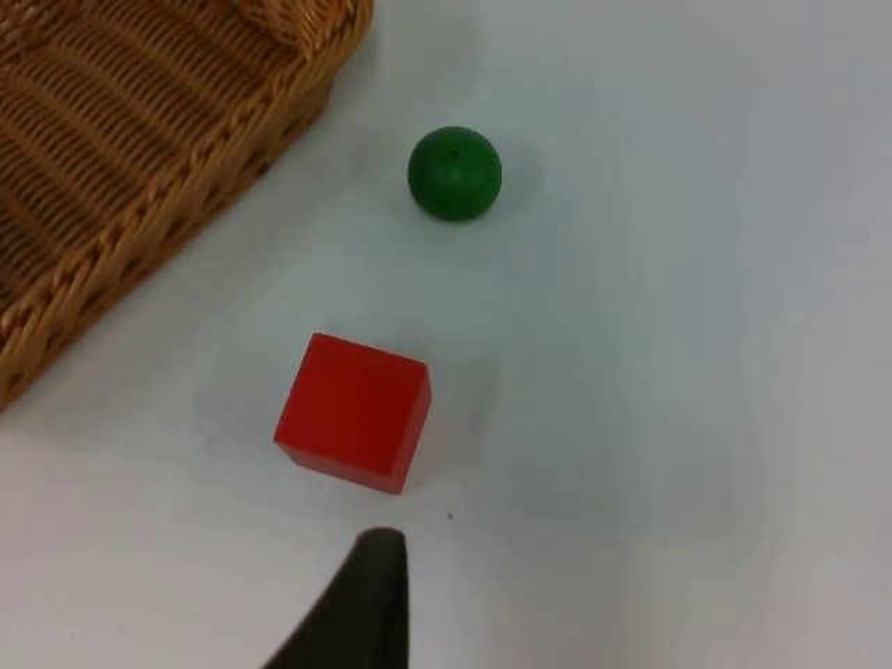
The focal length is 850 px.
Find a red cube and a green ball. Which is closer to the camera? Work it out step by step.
Red cube: pixel (351, 410), depth ≈ 33.5 cm
Green ball: pixel (456, 173), depth ≈ 38.5 cm
Compare the depths: 33.5 < 38.5
Answer: red cube
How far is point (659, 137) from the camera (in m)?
0.431
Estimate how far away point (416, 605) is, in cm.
35.6
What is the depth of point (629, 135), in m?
0.432
